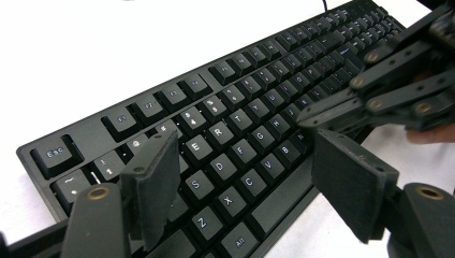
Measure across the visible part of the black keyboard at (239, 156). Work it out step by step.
Physical size ≈ 13.3 cm
Opposite edges: (199, 66), (276, 240)
Apparent size = sqrt((276 - 199)^2 + (240 - 66)^2) = 190 px
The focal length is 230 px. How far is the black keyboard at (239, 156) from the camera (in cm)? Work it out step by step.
Distance from the camera = focal length * physical size / apparent size = 230 * 13.3 / 190 = 16.1 cm
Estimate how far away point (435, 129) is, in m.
0.14
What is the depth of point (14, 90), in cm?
15.4
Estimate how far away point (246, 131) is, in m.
0.17
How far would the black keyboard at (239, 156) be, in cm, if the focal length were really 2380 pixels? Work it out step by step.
Distance from the camera = focal length * physical size / apparent size = 2380 * 13.3 / 190 = 166.6 cm
